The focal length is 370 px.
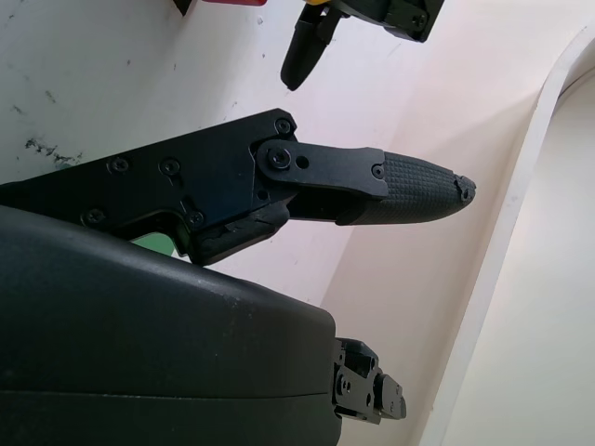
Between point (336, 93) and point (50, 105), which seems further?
point (336, 93)

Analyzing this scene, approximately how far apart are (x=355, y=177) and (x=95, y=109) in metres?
0.151

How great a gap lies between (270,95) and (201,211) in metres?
0.236

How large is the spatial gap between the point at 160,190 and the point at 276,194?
24mm

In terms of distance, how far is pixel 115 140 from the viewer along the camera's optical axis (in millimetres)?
190

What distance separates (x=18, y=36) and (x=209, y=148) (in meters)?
0.125

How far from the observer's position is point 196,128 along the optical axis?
23.5 cm

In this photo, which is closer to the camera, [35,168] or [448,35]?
[35,168]

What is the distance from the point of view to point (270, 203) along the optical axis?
0.268 ft

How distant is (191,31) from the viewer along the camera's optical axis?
207 millimetres

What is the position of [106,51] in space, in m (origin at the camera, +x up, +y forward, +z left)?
(0.082, 0.171, 0.094)

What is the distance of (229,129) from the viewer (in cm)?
8.2

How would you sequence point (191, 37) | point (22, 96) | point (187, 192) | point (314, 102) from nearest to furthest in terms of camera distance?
point (187, 192), point (22, 96), point (191, 37), point (314, 102)

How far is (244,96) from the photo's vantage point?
0.869ft

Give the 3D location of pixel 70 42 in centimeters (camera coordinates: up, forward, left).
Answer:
(7.9, 15.7, 10.2)

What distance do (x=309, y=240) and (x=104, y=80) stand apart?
30.5 cm

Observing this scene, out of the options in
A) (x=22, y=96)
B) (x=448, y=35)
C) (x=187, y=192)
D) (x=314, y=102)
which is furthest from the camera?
(x=448, y=35)

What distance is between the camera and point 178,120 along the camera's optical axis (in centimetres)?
22.1

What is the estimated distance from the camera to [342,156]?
89 mm

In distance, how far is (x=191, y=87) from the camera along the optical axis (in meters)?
0.220

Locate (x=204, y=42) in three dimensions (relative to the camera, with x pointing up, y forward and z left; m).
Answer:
(0.109, 0.217, 0.061)

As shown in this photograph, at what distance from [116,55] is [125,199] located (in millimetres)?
143

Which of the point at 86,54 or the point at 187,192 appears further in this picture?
the point at 86,54
